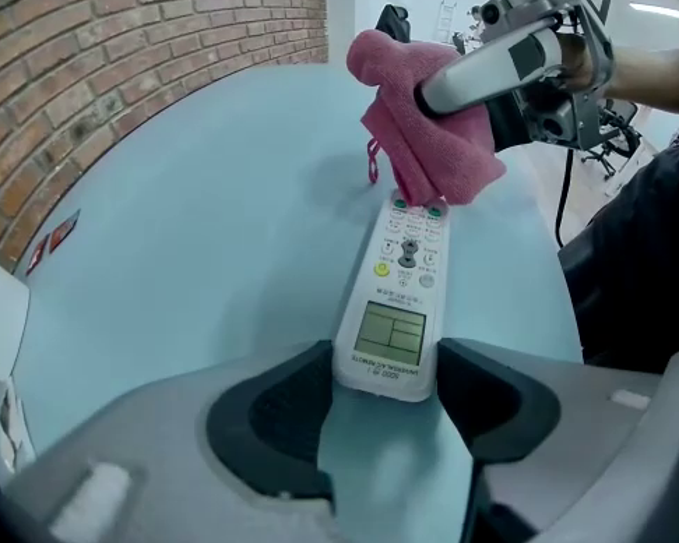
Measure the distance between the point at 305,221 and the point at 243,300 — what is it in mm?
72

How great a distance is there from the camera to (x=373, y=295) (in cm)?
10.5

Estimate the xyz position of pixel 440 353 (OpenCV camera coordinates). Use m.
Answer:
(0.044, 0.039, 0.087)

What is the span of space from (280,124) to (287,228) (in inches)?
7.94

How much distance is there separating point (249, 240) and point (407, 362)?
0.438 ft

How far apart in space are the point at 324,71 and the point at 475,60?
59.0 cm

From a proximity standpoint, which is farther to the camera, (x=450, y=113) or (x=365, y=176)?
(x=365, y=176)

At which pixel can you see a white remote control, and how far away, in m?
(398, 292), 0.103 m

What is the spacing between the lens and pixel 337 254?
0.143 m

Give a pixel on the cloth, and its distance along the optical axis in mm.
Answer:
(422, 124), 92 mm

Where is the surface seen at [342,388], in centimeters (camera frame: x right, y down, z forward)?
(0.0, 6.0, 10.5)

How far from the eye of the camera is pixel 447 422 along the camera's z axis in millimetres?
89

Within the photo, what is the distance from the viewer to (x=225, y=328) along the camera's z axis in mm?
126

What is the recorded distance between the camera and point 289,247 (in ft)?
0.490

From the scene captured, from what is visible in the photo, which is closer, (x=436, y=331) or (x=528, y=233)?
(x=436, y=331)

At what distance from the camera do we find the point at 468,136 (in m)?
0.092

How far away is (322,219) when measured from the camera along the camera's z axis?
16.0 centimetres

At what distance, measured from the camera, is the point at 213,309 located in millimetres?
132

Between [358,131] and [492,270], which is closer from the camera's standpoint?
[492,270]
